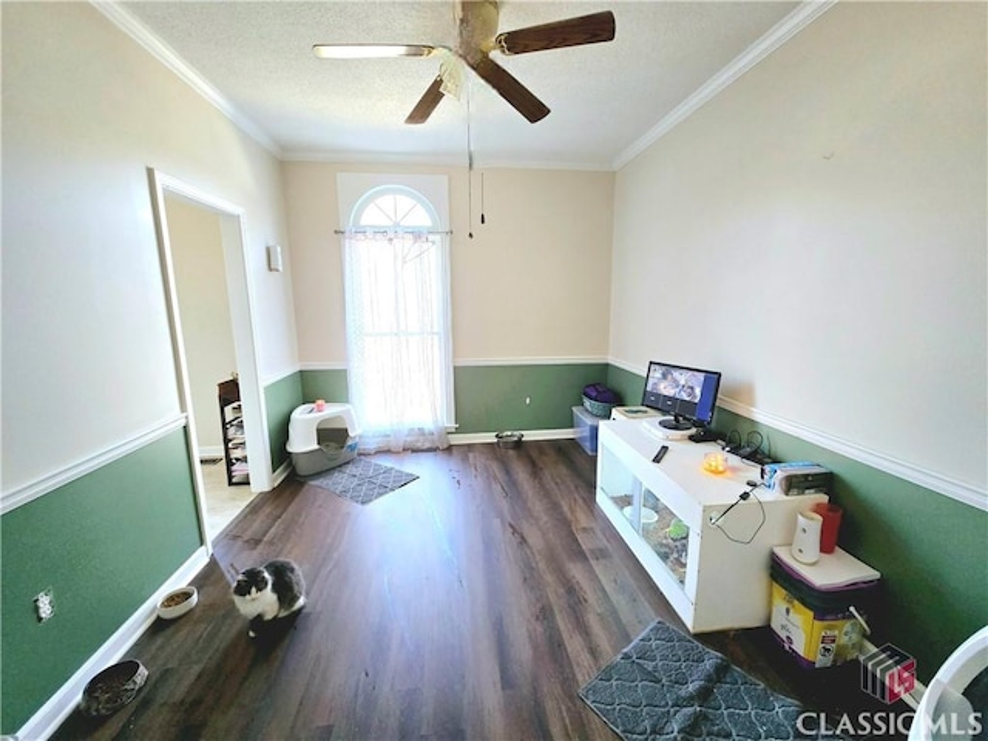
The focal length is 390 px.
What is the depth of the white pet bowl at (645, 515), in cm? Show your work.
Opposite edges: (622, 512), (658, 517)
Real span ~ 21.8 cm
Apparent span = sqrt((658 - 622)**2 + (517 - 512)**2) = 36 px
Distance from the camera = focal length * real span / apparent span = 390 * 21.8 / 36 = 236.2 cm
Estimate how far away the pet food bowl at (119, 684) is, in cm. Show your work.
Opposite edges: (83, 711), (143, 665)
Real span ~ 29.0 cm
Apparent span = sqrt((143 - 83)**2 + (711 - 665)**2) = 76 px
Distance from the camera = focal length * real span / apparent span = 390 * 29.0 / 76 = 148.8 cm
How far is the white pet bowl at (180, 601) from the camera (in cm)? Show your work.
Opposite edges: (156, 613), (198, 592)
Real span ~ 22.8 cm
Apparent span = sqrt((198 - 156)**2 + (613 - 592)**2) = 47 px
Distance from the camera = focal length * real span / apparent span = 390 * 22.8 / 47 = 189.2 cm
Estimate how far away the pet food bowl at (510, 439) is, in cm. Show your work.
Opposite edges: (495, 439), (523, 439)
Real span ~ 28.8 cm
Apparent span = 523 - 495 = 28 px
Distance from the camera = focal length * real span / apparent span = 390 * 28.8 / 28 = 401.1 cm
